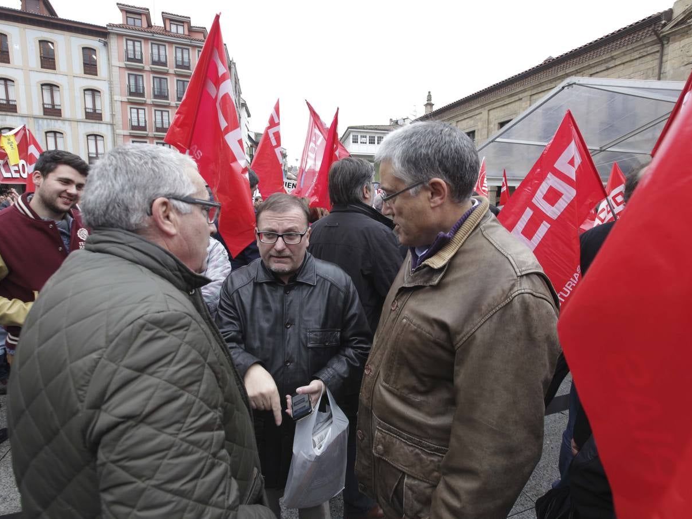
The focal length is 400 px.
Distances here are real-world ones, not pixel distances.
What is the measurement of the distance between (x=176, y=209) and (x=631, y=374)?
4.13 ft

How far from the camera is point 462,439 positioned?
1.26m

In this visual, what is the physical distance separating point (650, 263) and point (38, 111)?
39.7 meters

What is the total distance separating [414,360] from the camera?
142 centimetres

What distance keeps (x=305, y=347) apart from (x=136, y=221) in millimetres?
1146

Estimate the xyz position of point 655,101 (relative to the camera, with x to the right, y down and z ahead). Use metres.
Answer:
(5.23, -2.67, 6.62)

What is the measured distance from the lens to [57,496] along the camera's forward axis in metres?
1.01

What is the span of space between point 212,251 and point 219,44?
1667mm

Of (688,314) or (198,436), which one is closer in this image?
(688,314)

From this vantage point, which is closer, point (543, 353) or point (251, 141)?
point (543, 353)

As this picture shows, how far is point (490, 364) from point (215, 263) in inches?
95.6

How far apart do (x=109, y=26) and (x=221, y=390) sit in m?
40.7

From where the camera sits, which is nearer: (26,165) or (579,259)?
(579,259)

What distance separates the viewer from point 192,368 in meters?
1.00

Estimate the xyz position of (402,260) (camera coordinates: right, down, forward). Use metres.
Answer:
(0.45, 0.01, 3.08)

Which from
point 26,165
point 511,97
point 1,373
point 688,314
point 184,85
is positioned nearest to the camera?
point 688,314

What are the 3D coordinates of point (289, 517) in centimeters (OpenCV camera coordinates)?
(-39, 178, 274)

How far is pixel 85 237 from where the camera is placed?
308 centimetres

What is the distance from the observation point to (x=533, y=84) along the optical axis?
57.8ft

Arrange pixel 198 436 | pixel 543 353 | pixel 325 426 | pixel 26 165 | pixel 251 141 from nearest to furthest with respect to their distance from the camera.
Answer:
pixel 198 436, pixel 543 353, pixel 325 426, pixel 26 165, pixel 251 141

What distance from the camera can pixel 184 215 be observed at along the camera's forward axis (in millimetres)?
1325

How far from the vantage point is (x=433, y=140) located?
1439 mm

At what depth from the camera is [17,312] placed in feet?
8.50
